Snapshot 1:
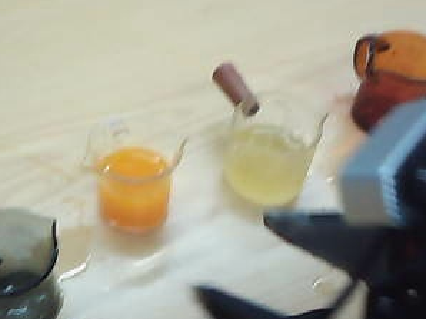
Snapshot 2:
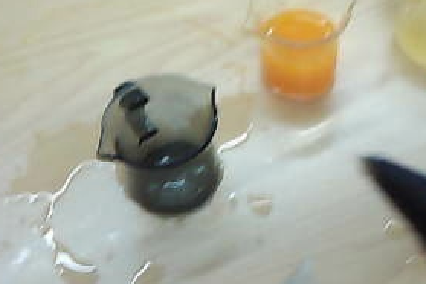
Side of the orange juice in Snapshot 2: right.
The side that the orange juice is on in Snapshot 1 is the left.
